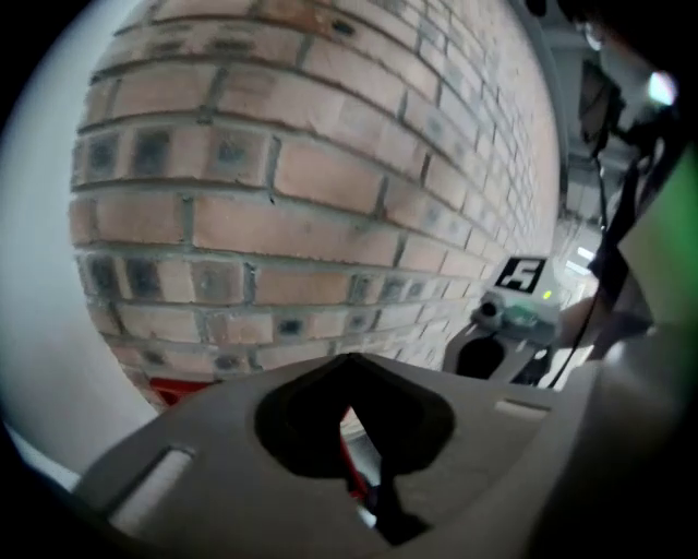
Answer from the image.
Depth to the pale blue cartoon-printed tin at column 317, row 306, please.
not visible
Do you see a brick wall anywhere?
yes
